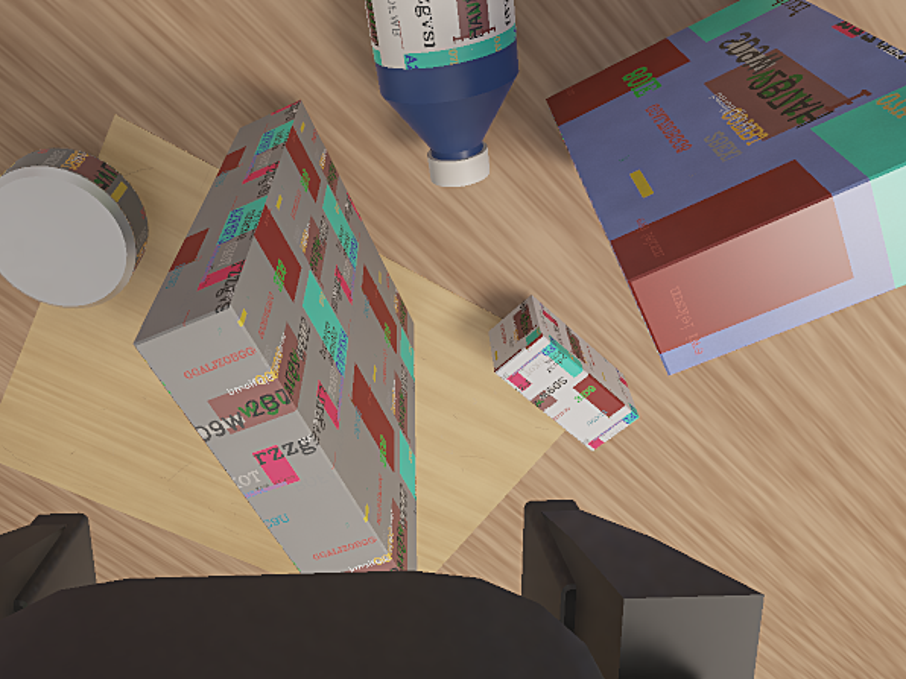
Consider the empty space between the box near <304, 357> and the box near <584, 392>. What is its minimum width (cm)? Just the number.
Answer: 4.6
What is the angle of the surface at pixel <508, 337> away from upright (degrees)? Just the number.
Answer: 0
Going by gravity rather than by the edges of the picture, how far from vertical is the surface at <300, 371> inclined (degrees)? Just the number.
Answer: 0
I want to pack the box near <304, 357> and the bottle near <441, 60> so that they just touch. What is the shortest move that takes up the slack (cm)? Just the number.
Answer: 4.4
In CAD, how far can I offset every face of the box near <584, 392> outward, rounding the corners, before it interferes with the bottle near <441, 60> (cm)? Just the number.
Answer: 9.5
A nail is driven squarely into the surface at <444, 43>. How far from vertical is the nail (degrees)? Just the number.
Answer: 0
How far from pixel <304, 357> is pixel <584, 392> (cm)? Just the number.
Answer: 22.7
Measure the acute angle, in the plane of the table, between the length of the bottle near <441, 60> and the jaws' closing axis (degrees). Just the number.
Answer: 81
